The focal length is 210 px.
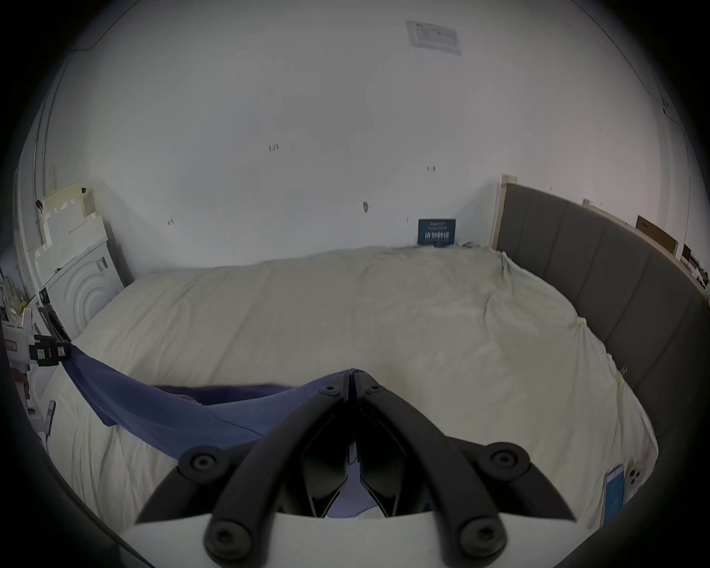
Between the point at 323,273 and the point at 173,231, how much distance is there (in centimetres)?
90.3

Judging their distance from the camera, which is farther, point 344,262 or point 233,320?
point 344,262

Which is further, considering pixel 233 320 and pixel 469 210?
pixel 469 210

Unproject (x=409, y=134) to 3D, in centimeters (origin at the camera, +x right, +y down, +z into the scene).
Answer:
(21.4, -59.4, 67.8)

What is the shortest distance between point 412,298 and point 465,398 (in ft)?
1.003

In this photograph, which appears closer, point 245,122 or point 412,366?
point 412,366

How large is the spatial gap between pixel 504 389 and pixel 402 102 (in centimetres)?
95.9

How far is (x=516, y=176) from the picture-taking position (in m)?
0.737

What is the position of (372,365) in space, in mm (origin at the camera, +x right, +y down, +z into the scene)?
(32, 157, 385)

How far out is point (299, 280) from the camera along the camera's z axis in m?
0.691

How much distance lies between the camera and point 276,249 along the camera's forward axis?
0.919 m

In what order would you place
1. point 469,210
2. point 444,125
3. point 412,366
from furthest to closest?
point 469,210
point 444,125
point 412,366

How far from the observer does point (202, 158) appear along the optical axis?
664 mm

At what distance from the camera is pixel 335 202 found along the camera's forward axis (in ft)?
2.702

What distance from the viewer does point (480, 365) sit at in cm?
34.7

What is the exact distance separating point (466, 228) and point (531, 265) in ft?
1.269

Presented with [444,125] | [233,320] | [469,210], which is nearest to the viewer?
[233,320]

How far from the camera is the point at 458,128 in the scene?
0.648 m

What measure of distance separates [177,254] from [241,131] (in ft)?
2.467

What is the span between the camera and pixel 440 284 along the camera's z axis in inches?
23.44

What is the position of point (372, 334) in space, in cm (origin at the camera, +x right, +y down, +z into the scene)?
(3.9, 11.1, 45.7)

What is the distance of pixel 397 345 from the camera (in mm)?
421

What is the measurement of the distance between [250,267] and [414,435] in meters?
0.915
